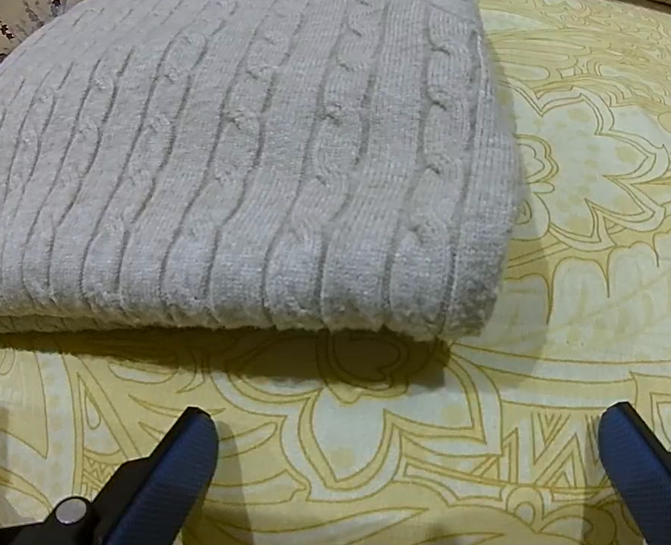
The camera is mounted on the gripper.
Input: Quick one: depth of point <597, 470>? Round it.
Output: About 9 cm.
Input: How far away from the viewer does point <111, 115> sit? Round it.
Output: The camera is 13 cm from point <111, 115>.
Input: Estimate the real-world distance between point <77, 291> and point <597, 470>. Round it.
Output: 14 cm or so.
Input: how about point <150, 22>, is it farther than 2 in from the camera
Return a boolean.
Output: True
